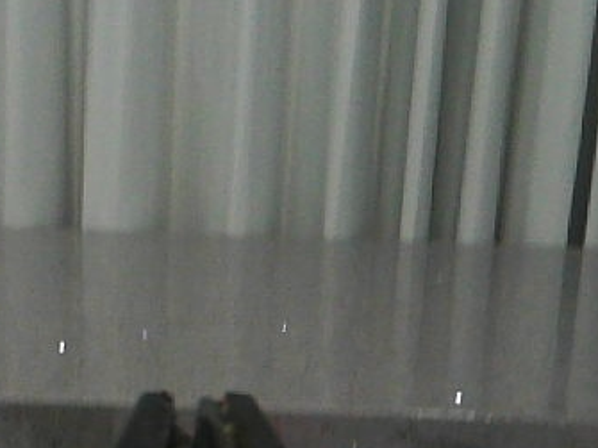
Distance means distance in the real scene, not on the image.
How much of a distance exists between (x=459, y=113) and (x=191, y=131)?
0.366m

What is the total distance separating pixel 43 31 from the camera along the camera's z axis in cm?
113.6

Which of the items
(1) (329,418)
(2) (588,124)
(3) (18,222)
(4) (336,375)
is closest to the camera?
(1) (329,418)

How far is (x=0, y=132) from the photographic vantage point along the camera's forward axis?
1.153 meters

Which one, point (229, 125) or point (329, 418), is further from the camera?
point (229, 125)

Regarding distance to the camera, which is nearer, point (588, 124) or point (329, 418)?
point (329, 418)

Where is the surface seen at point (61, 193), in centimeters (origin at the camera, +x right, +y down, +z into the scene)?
(-33.1, -4.3, 119.7)

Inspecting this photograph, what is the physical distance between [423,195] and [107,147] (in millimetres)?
434

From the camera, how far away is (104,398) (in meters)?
0.572

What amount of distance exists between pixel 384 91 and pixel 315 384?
26.27 inches

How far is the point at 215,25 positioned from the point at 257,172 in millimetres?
203

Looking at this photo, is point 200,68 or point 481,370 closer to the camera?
point 481,370

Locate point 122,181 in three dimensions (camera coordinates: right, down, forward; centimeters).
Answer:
(-23.8, -5.8, 116.4)

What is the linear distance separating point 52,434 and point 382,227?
75.1 centimetres

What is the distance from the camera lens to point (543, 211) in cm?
124.0

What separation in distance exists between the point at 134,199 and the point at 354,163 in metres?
0.302

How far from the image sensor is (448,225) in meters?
1.258

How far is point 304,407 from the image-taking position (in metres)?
0.584

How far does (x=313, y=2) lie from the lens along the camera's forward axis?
1187mm

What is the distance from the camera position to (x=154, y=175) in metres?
1.201

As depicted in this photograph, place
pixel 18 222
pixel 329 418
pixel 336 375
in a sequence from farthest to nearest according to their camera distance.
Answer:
pixel 18 222
pixel 336 375
pixel 329 418

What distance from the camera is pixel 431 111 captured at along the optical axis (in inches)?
47.18

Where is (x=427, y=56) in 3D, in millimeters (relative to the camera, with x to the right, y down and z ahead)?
(166, -219, 1181)
